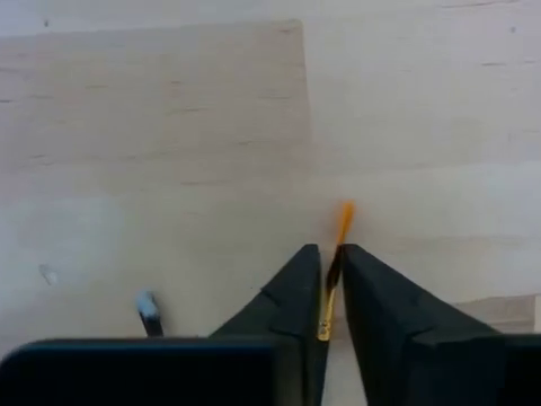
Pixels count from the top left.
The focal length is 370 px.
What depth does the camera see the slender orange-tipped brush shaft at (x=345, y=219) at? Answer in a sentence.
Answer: Its depth is about 11.1 cm.
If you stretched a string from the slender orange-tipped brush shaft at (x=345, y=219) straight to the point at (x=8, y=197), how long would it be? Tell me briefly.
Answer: Straight line: 9.8 cm.
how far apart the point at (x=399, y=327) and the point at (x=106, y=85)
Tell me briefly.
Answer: Close to 9.8 cm.
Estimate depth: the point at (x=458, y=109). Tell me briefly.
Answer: Estimated at 10.7 cm.
